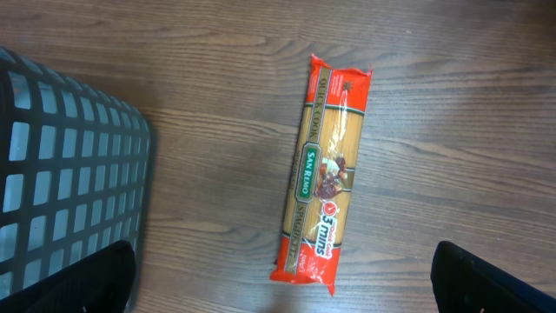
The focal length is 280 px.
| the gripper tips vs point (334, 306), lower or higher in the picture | Higher |
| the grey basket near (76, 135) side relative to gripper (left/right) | Left |
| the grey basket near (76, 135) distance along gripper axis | 6.2 inches |
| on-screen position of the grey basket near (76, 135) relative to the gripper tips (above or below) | Above |
